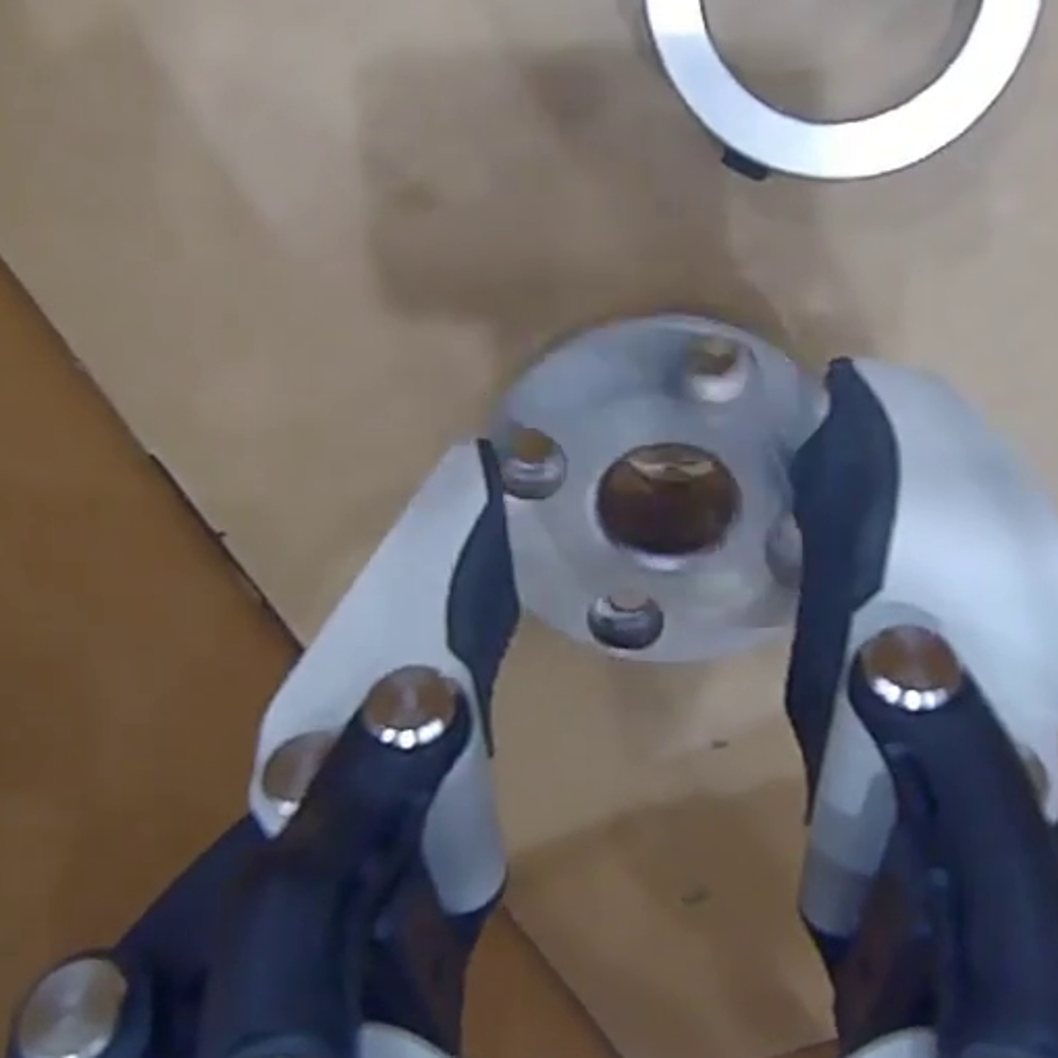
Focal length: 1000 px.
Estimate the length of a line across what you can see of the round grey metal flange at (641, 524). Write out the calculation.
Real size ≈ 5.1 cm
Edge pixels: (627, 655), (666, 315)
Apparent size = sqrt((666 - 627)^2 + (655 - 315)^2) = 342 px
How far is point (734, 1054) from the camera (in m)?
0.214
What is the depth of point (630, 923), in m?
0.201
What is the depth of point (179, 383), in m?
0.162
